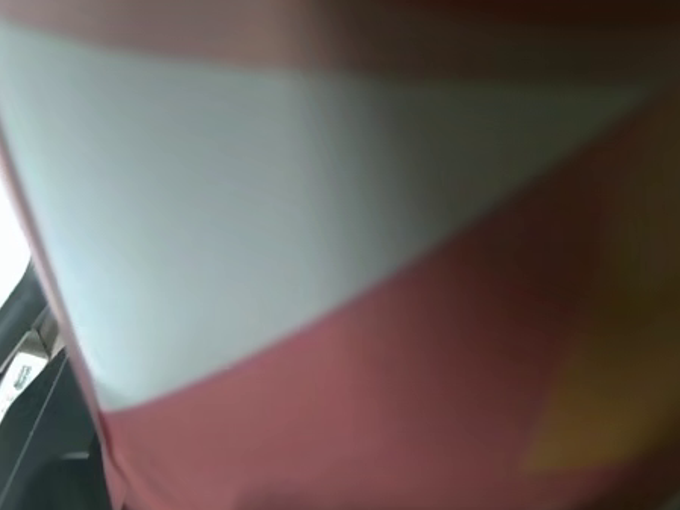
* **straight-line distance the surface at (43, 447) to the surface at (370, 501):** 36 mm.
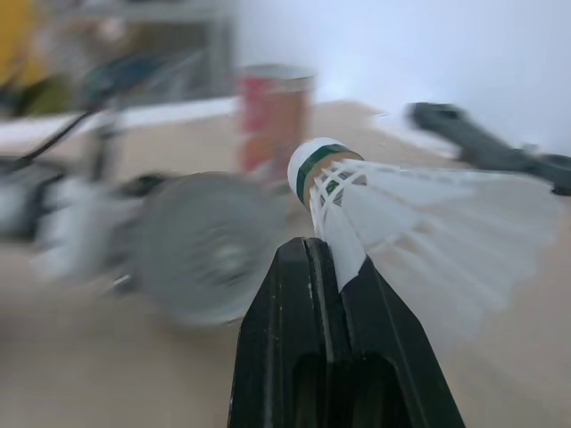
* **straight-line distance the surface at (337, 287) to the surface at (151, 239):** 106 mm.
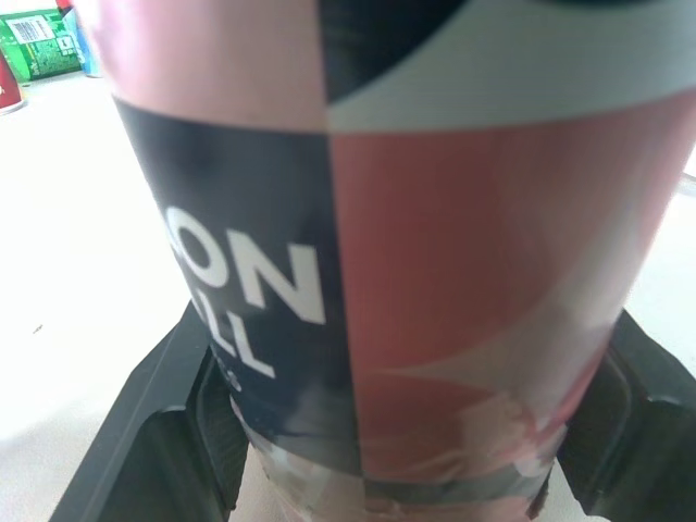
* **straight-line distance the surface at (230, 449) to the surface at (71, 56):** 567 mm.
